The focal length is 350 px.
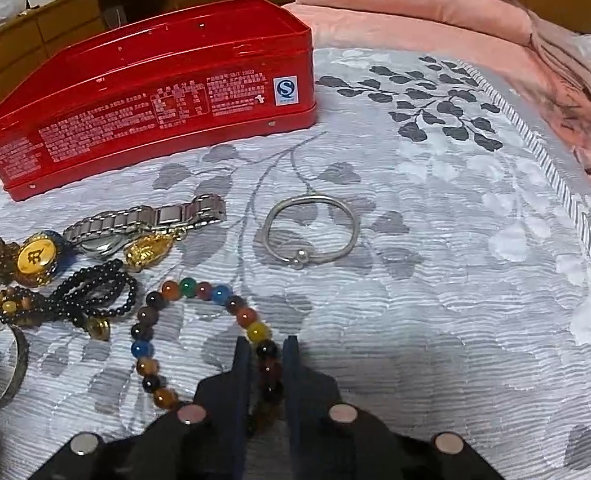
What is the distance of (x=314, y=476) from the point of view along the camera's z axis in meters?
0.061

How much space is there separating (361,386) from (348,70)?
0.946 feet

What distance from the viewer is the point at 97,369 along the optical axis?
0.117m

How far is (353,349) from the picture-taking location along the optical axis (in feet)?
0.402

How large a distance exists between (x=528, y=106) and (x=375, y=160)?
0.211 metres

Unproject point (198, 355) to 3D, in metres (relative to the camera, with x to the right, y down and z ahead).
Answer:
(-0.037, 0.044, 0.123)

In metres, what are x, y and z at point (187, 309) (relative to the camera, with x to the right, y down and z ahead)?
(-0.045, 0.029, 0.138)

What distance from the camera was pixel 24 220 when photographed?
0.186 meters

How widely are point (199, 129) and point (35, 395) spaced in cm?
17.8

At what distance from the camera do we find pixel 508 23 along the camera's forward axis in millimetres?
609

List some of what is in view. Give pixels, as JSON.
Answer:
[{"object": "thin silver bangle", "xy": [309, 230]}, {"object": "multicoloured bead bracelet", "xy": [203, 290]}]

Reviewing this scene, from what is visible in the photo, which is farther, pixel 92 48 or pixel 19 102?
pixel 92 48

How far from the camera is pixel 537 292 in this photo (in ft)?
0.436

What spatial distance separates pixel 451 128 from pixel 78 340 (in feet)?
0.868

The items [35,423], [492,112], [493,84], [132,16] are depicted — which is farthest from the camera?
[132,16]

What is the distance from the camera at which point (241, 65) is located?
185 millimetres

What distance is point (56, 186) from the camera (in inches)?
8.07

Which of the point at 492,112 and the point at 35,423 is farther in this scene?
the point at 492,112
